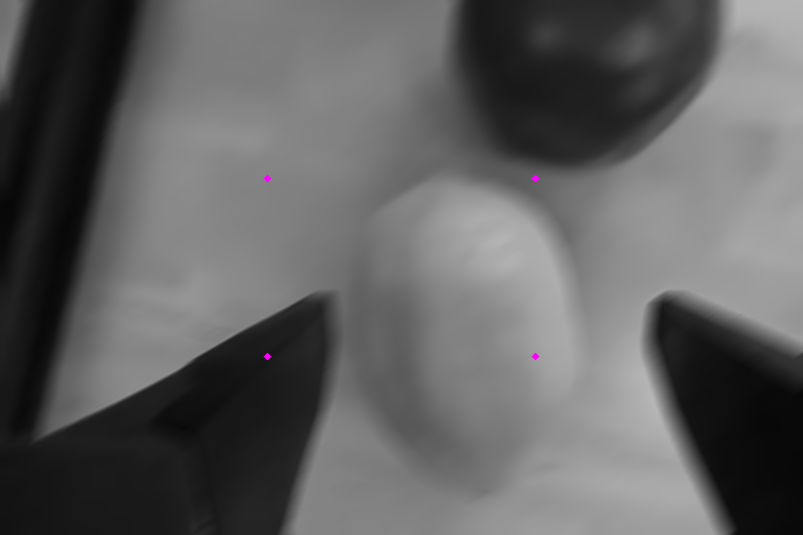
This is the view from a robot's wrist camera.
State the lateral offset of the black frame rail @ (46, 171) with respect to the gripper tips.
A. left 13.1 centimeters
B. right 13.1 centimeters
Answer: A
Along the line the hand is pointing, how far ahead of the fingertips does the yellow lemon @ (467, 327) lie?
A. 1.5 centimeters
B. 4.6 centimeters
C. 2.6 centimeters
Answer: A
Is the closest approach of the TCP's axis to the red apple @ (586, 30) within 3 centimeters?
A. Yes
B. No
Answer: B
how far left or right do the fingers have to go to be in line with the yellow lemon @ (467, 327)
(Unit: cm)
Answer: Left 0.6 centimeters
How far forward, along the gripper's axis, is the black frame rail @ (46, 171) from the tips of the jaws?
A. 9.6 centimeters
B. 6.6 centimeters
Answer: B
